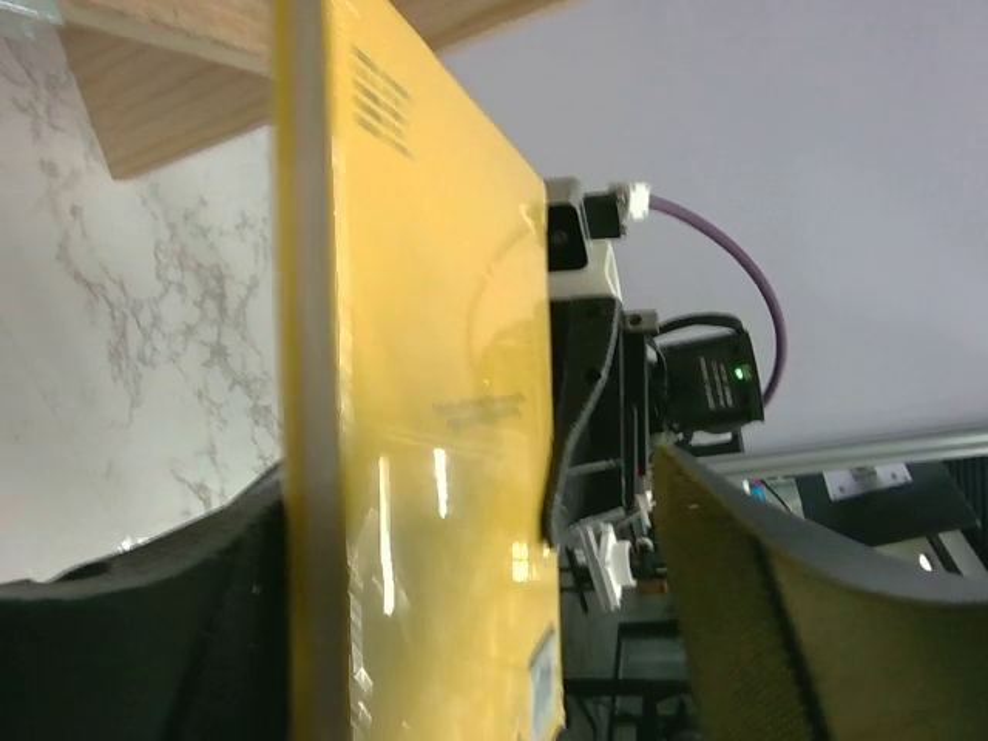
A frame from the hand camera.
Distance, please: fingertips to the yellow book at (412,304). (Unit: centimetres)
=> 4.4
